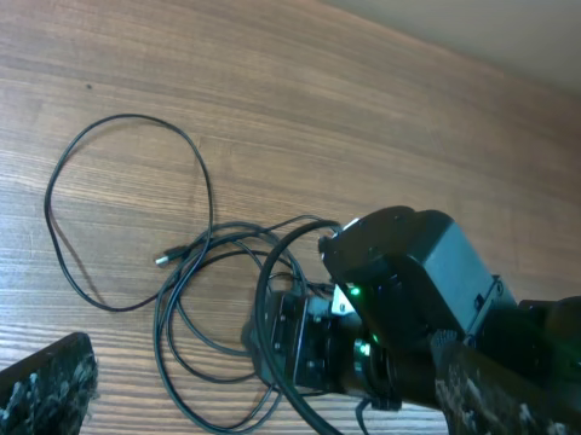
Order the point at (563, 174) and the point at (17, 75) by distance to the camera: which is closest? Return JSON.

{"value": "point at (17, 75)"}

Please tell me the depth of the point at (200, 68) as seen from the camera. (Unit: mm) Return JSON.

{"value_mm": 477}

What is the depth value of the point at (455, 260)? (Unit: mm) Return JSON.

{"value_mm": 190}

